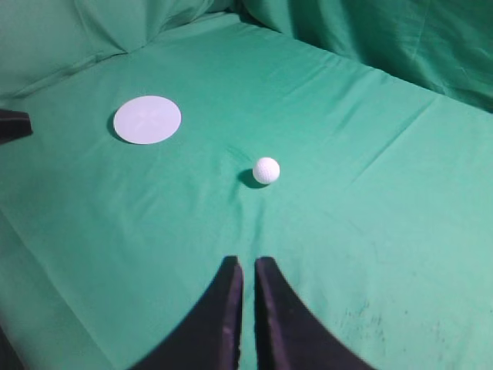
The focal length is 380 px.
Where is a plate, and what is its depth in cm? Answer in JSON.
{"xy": [147, 119], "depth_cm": 68.8}
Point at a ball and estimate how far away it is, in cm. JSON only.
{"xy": [267, 170], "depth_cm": 54.4}
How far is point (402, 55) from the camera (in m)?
0.741
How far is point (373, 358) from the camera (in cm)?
39.4
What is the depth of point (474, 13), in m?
0.620
